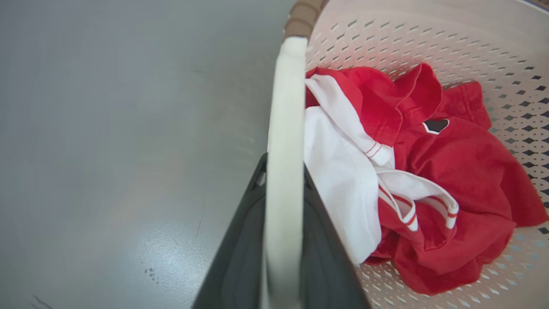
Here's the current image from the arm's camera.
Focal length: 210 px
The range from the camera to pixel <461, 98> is 22.0cm.
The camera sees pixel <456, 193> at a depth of 20.0cm.
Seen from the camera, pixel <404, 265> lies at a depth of 18.0cm.
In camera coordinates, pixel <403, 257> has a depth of 17.8cm.
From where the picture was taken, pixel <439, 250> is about 16.8cm away.
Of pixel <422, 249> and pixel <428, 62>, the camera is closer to pixel <422, 249>.
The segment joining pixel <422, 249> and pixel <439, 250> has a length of 2.0cm.
